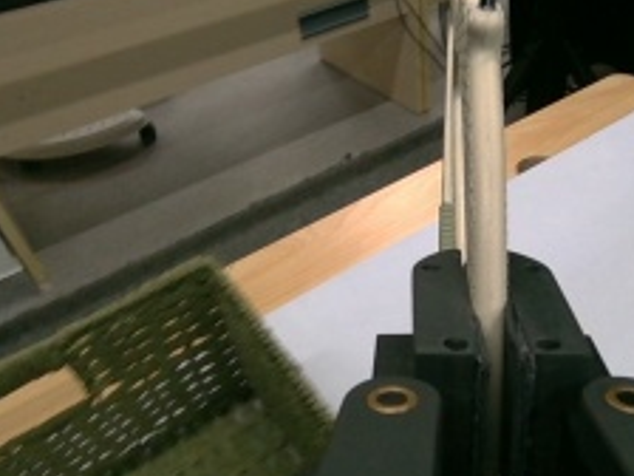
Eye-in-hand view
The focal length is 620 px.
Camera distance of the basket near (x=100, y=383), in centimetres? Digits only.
36.2

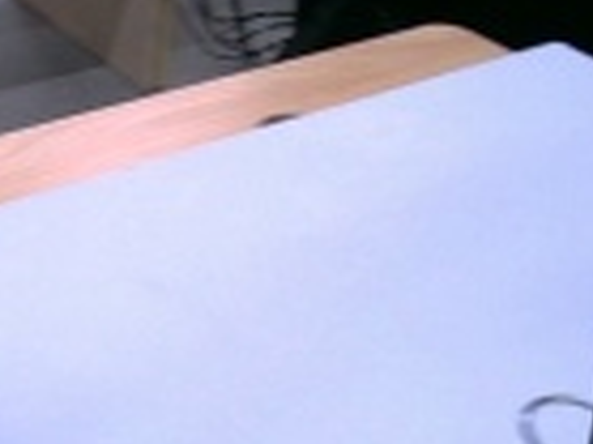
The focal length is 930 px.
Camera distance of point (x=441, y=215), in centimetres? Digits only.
53.9

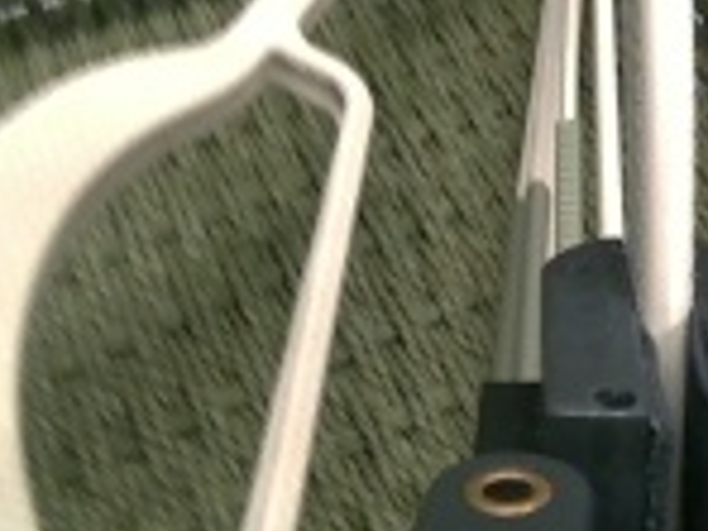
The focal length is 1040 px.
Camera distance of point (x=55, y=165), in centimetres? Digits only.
19.5

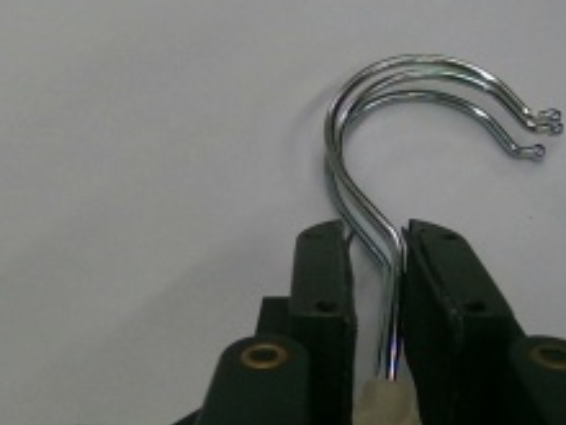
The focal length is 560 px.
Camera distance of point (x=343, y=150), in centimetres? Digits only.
13.6

